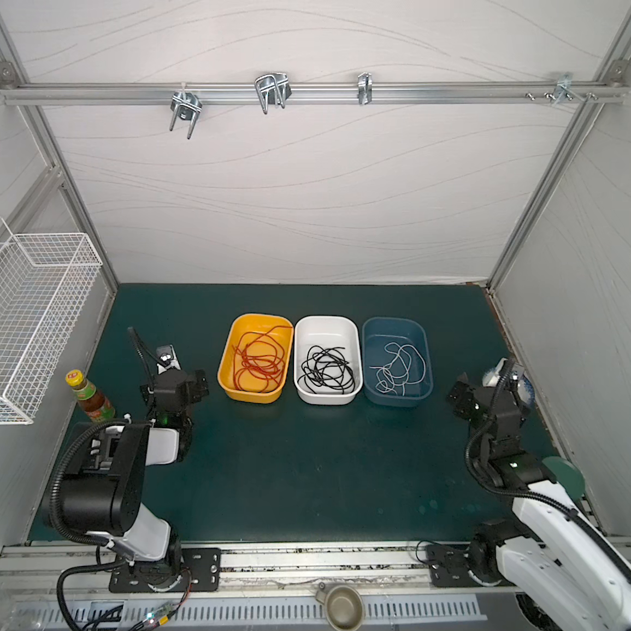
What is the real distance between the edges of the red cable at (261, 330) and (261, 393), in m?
0.178
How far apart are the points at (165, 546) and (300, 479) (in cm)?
31.8
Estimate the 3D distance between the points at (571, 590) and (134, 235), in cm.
117.0
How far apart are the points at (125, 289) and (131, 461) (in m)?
0.873
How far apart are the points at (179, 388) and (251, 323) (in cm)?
36.4
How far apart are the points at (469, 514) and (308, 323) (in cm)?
55.9
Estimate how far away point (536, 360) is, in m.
1.124
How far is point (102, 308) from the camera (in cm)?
120.7
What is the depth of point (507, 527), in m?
0.672
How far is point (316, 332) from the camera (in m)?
1.087
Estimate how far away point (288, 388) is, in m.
0.967
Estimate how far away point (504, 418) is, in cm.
60.0
